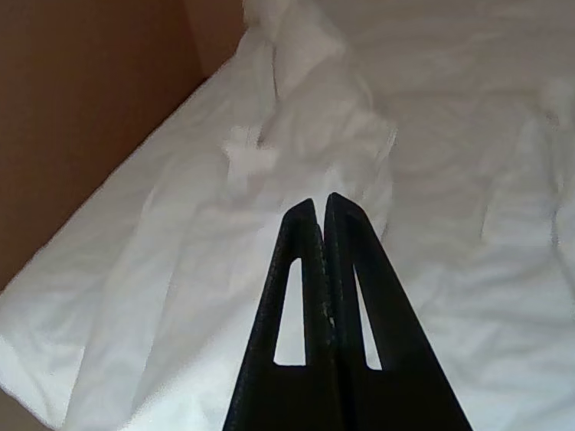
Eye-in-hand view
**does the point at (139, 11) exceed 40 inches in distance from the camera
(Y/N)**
Y.

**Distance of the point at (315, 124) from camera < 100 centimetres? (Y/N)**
Y.

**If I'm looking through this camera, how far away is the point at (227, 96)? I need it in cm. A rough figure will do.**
Roughly 100 centimetres.

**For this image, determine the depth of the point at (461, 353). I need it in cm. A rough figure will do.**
Roughly 50 centimetres.

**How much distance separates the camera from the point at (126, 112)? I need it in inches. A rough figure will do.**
Roughly 85 inches.

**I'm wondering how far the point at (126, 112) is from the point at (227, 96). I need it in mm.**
Roughly 1312 millimetres.

